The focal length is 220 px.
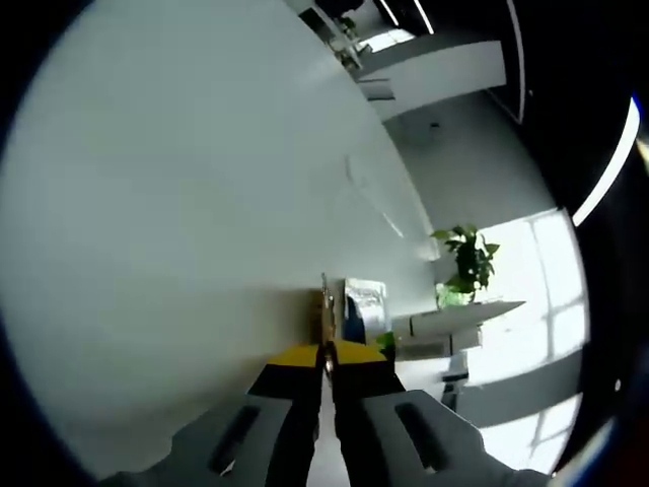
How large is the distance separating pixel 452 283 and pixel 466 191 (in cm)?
197.8

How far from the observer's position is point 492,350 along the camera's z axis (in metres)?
1.618

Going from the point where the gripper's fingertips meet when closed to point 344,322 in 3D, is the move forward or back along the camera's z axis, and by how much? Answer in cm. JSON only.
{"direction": "forward", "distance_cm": 4.2}

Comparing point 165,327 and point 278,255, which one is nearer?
point 165,327

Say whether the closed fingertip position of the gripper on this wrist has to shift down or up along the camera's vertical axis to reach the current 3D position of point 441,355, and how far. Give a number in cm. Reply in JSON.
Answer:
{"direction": "down", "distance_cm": 7.9}

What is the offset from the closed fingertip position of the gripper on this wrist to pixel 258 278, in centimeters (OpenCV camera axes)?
(-3.6, -3.1, -1.1)

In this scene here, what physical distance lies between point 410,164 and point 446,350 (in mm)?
2970

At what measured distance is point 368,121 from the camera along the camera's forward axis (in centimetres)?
54.1

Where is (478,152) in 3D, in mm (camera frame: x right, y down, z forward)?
(2016, -1222, 2197)

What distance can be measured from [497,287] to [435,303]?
5.849 ft

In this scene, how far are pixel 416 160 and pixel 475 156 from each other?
34.02 inches

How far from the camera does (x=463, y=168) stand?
7.493ft

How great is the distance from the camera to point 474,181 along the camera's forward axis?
2187 millimetres

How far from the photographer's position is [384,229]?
13.64 inches

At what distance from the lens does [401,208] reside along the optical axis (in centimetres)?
54.8

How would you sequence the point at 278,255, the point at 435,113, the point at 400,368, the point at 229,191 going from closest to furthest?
the point at 229,191 < the point at 278,255 < the point at 400,368 < the point at 435,113

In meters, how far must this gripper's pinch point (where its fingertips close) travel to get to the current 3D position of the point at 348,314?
0.053

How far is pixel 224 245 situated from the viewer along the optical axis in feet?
0.329

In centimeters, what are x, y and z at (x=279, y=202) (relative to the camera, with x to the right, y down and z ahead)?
(-3.4, -2.8, 14.4)

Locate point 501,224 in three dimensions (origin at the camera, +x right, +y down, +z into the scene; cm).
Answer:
(202.1, -21.9, 191.3)

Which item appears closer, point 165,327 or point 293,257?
point 165,327

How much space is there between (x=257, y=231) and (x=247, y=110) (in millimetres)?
98

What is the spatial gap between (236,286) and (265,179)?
7.5 centimetres

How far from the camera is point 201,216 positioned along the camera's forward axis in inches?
3.60

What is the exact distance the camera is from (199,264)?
0.281 feet

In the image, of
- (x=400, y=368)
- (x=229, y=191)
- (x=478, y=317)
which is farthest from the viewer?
(x=400, y=368)

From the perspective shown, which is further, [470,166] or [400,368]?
[470,166]
